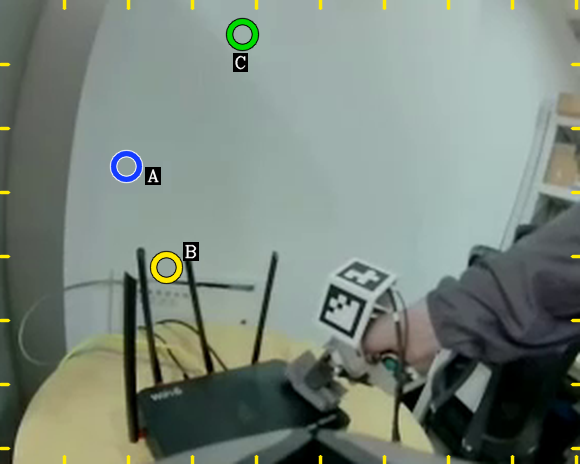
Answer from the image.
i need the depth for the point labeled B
60.8 cm
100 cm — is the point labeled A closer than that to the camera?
yes
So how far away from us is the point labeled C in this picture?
56.1 cm
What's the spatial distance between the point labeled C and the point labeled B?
47.5 cm
